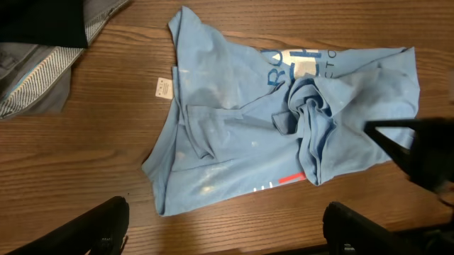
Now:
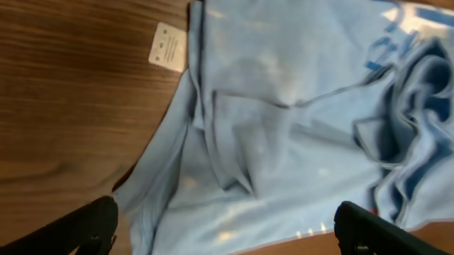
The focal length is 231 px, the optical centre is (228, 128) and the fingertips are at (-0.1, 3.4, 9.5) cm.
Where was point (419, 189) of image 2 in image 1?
[325, 153]
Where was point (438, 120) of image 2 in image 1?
[320, 109]
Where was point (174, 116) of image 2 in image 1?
[170, 121]
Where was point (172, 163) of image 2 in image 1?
[171, 146]
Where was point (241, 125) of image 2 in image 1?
[201, 120]
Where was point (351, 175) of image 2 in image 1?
[276, 146]
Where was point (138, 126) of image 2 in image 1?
[152, 128]
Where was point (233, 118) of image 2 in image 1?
[197, 117]
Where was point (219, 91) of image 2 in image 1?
[188, 104]
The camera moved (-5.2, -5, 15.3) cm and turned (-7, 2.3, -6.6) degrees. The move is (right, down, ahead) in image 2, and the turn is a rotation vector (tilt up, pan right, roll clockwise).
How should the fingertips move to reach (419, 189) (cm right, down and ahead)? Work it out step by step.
Match in image 1: (325, 153)
Lens distortion: small
Without the rotation = (325, 153) rotated by (7, -2.3, 6.6) degrees = (312, 135)
Shift in x = 312 - 419 = -107 px
Pixels from centre = 312 - 228 = 84 px
Depth = (focal length * move right - pixels from centre * move ahead) / shift = (231 * (-5.2) - 84 * 15.3) / (-107) = (-1201.2 - 1285.2) / (-107) = -2486.4 / (-107) = 23.2 cm
Right of the camera ≈ 19.5 cm
Down from the camera ≈ 6.3 cm
Offset = (right, down, depth) - fingertips = (19.5, 6.3, 23.2) - (-0.1, 3.4, 9.5) = (19.6, 2.9, 13.7) cm
Would the fingertips close on that exact spot? no
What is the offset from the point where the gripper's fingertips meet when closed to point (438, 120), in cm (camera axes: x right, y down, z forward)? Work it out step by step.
Match in image 1: (320, 109)
Lens distortion: small
Without the rotation = (320, 109) rotated by (7, -2.3, 6.6) degrees = (314, 91)
Shift in x = 314 - 438 = -124 px
Pixels from centre = 314 - 228 = 86 px
Depth = (focal length * move right - pixels from centre * move ahead) / shift = (231 * (-5.2) - 86 * 15.3) / (-124) = (-1201.2 - 1315.8) / (-124) = -2517 / (-124) = 20.3 cm
Right of the camera ≈ 18.8 cm
Down from the camera ≈ -0.7 cm
Offset = (right, down, depth) - fingertips = (18.8, -0.7, 20.3) - (-0.1, 3.4, 9.5) = (18.9, -4.1, 10.8) cm
Would the fingertips close on that exact spot? no
